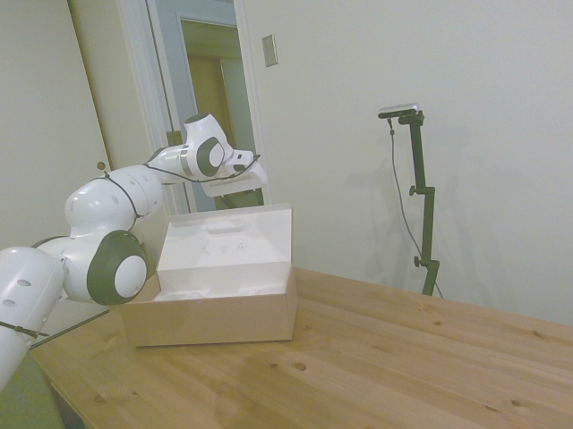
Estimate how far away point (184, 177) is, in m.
0.880
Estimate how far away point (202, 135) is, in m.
0.871
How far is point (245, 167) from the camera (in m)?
0.959
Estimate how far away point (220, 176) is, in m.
0.979
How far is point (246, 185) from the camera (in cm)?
102.4
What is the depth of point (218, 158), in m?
0.884
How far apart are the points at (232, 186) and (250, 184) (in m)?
0.056
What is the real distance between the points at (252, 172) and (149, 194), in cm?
36.4
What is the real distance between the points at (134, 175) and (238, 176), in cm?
38.3
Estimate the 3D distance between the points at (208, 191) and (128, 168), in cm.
40.1
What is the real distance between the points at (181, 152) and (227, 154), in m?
0.134
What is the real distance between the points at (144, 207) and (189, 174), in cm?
22.0
